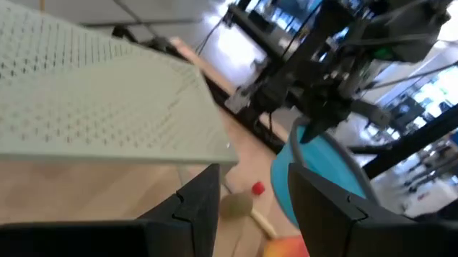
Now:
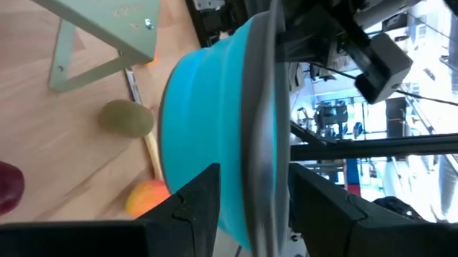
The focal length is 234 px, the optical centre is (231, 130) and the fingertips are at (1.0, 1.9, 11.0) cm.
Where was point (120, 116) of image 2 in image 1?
[231, 205]
